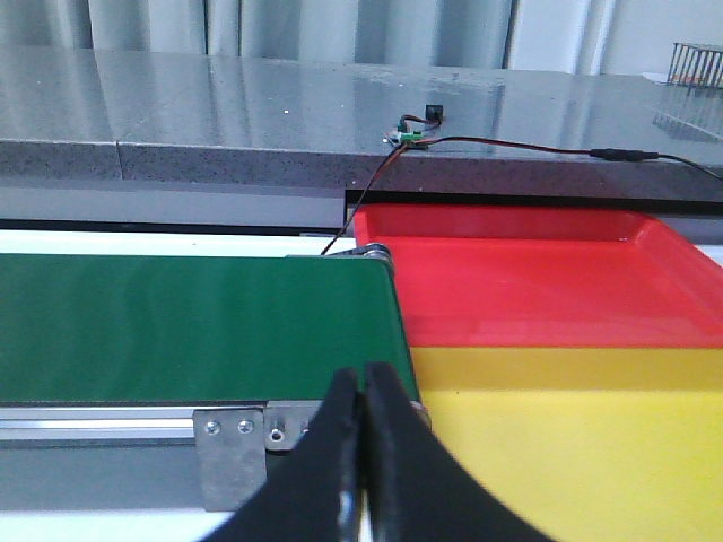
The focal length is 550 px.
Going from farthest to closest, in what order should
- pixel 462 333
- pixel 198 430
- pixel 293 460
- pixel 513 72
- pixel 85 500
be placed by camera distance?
pixel 513 72
pixel 462 333
pixel 85 500
pixel 198 430
pixel 293 460

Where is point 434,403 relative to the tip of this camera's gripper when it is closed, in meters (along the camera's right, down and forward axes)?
(0.045, 0.064, 0.250)

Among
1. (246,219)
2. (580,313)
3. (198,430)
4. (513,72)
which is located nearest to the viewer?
(198,430)

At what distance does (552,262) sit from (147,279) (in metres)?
0.390

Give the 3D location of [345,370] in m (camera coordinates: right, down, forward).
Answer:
(-0.004, 0.022, 0.111)

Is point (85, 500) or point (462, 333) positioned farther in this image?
point (462, 333)

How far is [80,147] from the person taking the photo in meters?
0.536

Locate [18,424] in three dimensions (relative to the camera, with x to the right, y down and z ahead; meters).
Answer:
(-0.162, 0.077, 0.261)

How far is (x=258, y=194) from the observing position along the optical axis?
0.581 meters

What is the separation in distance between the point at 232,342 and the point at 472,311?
0.233m

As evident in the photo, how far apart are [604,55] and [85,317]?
3.698 ft

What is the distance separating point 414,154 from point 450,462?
49.8 cm

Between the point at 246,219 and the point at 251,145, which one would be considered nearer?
the point at 251,145

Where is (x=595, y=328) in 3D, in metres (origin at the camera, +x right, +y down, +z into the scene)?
(0.191, 0.057, 0.461)

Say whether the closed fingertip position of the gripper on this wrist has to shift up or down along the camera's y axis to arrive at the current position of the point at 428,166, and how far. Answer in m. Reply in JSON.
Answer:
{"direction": "up", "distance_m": 0.125}

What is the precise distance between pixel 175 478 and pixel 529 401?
22.6cm

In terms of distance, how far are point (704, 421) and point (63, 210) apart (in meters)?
0.599

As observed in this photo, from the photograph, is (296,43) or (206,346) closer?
(206,346)

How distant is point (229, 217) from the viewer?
594mm

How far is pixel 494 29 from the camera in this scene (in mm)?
1108

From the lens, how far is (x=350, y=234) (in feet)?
1.976

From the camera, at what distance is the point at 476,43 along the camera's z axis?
1117mm

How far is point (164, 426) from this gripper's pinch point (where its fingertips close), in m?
0.184

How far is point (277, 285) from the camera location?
36.5 cm

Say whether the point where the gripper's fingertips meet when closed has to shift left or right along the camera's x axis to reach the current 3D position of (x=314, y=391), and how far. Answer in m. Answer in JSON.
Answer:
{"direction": "left", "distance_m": 0.026}

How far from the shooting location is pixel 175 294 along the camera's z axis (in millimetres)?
350

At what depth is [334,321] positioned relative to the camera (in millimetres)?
331
